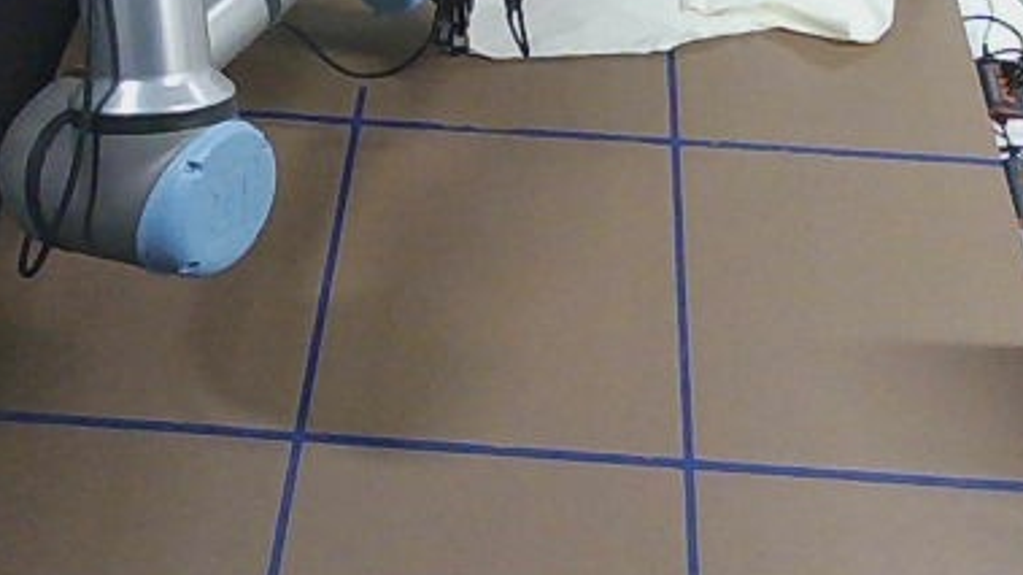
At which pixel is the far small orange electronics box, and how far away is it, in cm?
(1002, 79), 138.3 cm
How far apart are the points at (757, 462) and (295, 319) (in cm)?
50.9
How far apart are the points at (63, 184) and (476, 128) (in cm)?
61.4
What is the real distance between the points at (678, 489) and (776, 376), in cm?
16.6
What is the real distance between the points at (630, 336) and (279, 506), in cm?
40.3
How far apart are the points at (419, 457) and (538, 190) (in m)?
0.348
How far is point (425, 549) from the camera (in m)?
0.958
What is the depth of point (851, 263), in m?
1.142
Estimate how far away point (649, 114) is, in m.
1.259
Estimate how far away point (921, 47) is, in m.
1.323
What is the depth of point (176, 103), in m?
0.681
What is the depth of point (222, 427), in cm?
102.6
